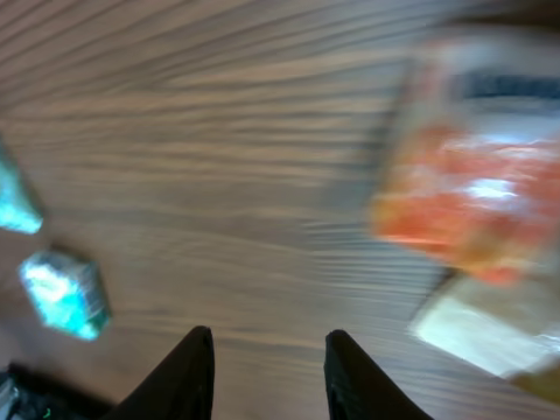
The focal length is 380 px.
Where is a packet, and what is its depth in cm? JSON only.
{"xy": [522, 93], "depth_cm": 11.5}
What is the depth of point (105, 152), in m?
0.221
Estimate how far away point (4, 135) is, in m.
0.258
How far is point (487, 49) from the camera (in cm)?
11.7
